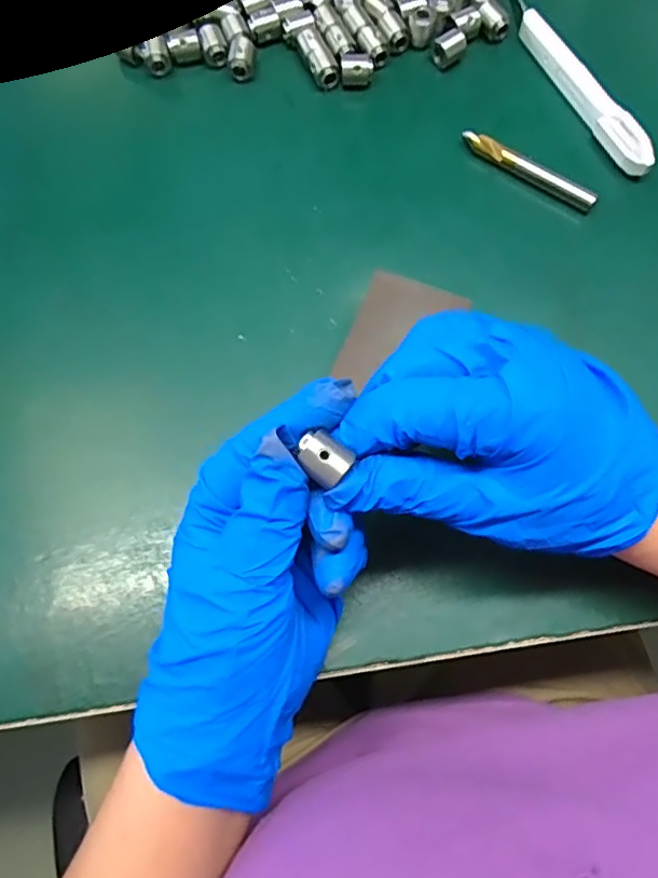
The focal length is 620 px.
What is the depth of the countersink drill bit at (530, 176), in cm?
34.5
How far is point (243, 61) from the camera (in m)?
0.359
